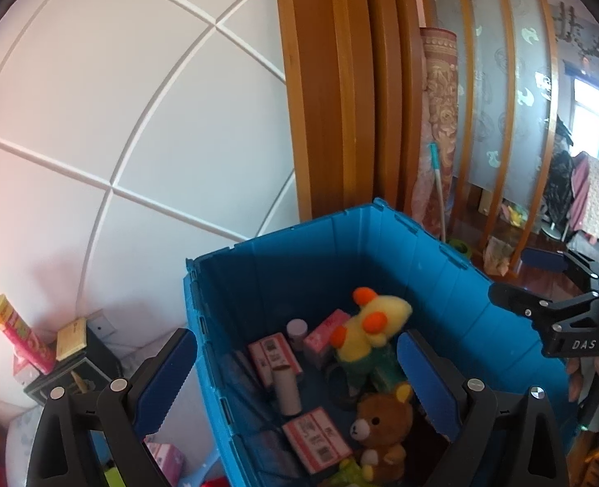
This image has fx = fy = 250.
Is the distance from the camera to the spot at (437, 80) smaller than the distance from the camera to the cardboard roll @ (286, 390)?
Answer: nope
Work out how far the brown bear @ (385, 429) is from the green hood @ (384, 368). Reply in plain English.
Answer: 16.5 cm
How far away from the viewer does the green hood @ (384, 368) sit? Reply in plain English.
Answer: I'd say 46.6 cm.
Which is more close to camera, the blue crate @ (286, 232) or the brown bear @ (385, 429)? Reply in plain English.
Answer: The brown bear is closer to the camera.
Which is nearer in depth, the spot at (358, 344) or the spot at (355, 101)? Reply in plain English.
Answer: The spot at (358, 344) is in front.
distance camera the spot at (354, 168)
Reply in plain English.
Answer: Looks like 63.5 cm.
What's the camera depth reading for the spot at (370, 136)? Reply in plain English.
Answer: About 60.8 cm from the camera.
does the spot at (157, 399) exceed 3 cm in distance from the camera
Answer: yep
